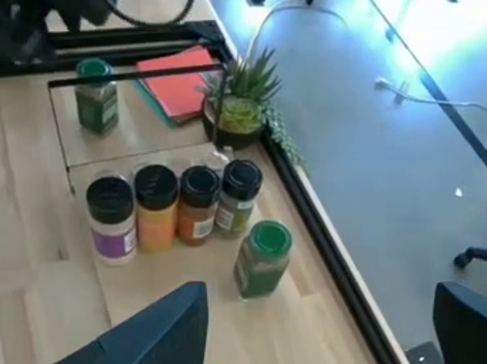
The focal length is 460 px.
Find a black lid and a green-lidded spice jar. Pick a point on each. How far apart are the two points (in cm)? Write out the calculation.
Black lid: at (110, 200), depth ≈ 45.2 cm
Green-lidded spice jar: at (263, 260), depth ≈ 47.4 cm
Difference across the image ≈ 16.0 cm
Depth difference = 47.4 − 45.2 = 2.2 cm
Straight-line distance = √(difference across the image² + depth difference²) = √(16.0² + 2.2²) = 16.2 cm
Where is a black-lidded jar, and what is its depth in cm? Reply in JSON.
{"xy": [240, 184], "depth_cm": 50.7}
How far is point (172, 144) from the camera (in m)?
0.711
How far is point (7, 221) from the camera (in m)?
0.582
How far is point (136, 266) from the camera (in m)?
0.540
